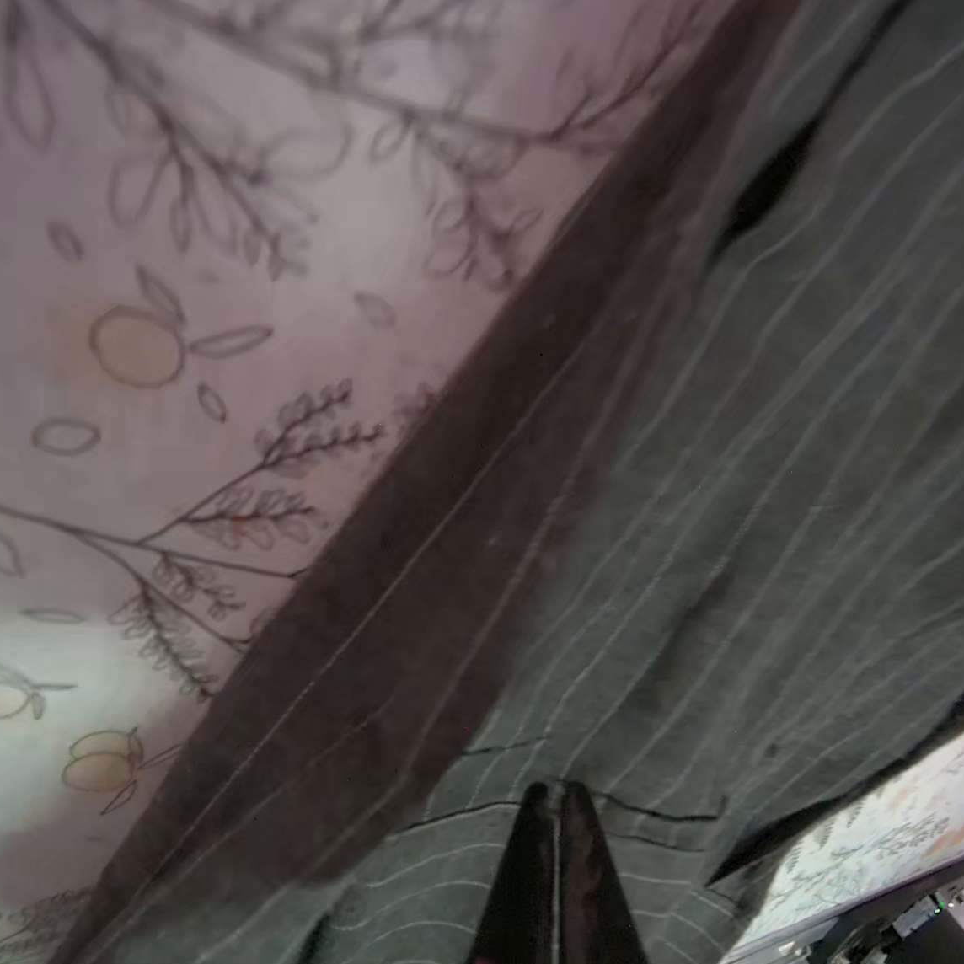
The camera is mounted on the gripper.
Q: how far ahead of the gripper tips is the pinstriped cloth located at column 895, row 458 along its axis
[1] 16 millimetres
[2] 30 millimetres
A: 2
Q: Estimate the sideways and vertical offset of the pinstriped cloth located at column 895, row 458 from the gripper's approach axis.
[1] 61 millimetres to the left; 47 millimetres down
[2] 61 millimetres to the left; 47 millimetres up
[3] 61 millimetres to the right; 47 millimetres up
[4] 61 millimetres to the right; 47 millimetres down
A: 3
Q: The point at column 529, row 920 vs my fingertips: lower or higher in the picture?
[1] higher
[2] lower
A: 2
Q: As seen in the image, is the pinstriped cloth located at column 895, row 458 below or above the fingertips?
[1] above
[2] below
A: 1
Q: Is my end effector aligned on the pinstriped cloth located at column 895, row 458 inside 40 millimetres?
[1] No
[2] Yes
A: 1
